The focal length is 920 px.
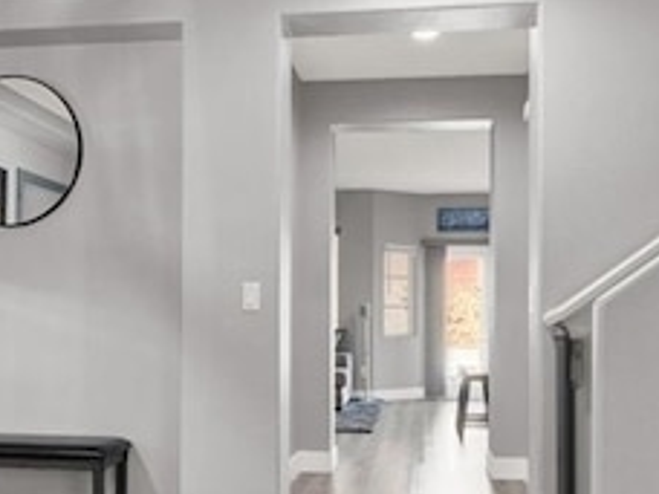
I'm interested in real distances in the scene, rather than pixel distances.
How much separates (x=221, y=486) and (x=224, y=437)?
234 mm

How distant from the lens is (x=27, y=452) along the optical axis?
4.38 meters

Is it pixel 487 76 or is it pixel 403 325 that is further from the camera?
pixel 403 325

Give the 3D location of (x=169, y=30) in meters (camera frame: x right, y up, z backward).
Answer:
(-0.82, 1.09, -4.69)

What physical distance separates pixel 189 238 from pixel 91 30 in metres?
1.20

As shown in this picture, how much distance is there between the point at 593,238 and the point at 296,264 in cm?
286

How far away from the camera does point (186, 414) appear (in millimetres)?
4398

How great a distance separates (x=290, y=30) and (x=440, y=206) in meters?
8.53

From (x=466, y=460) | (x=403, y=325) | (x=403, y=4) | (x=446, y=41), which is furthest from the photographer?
(x=403, y=325)

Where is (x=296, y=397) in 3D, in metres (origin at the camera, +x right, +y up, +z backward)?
(-0.26, -1.12, -6.76)

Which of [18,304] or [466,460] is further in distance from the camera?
[466,460]

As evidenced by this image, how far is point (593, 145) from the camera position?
417cm

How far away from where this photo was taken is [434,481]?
253 inches

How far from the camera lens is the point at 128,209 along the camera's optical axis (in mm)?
4825

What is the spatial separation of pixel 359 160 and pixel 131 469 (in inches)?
227

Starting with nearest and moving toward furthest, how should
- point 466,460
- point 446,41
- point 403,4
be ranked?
point 403,4 → point 446,41 → point 466,460

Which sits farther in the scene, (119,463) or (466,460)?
(466,460)

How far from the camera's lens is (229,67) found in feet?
14.6

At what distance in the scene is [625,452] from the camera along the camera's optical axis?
2814 millimetres

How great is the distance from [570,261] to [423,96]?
2.70 meters

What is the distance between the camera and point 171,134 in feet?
15.8

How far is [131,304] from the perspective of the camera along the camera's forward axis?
4.79 m

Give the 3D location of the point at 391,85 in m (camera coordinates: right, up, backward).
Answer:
(0.42, 1.13, -6.61)
